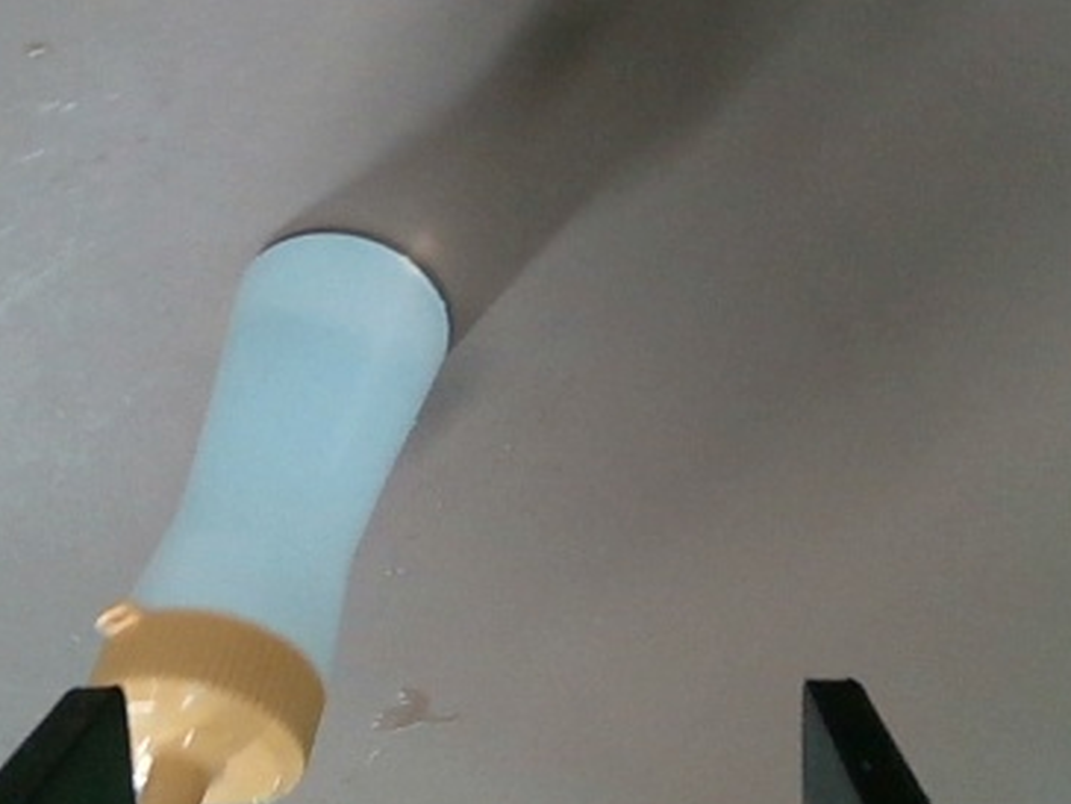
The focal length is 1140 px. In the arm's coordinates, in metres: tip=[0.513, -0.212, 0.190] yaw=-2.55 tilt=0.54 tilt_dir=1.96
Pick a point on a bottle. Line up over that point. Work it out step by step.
Bottle: at (304, 455)
Where the gripper would land: (581, 71)
Offset right in the picture: about -0.067 m
Offset up in the picture: about -0.074 m
Picture right, in the arm's axes = (cos(yaw), sin(yaw)) = (cos(-2.55), sin(-2.55)) = (-0.830, -0.558)
Picture up, in the arm's axes = (-sin(yaw), cos(yaw)) = (0.558, -0.830)
Move = offset right * picture right + offset up * picture up = -0.067 * (-0.830, -0.558) + (-0.074) * (0.558, -0.830) = (0.014, 0.099) m
Target = tip + move = (0.513, -0.212) + (0.014, 0.099) = (0.527, -0.113) m
Length of the move = sqrt(0.014^2 + 0.099^2) = 0.100 m
Lined up already (within 0.02 m)? 0.100 >= 0.02, so no
